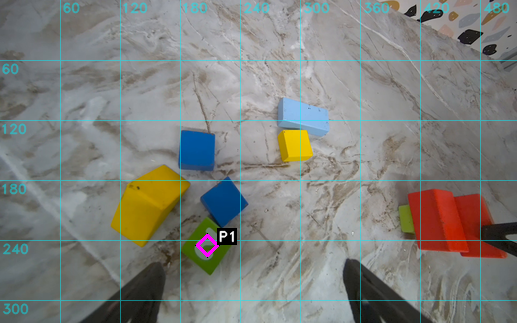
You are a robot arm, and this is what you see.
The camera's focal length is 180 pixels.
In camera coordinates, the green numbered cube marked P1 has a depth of fourteen centimetres.
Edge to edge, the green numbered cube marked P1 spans three centimetres.
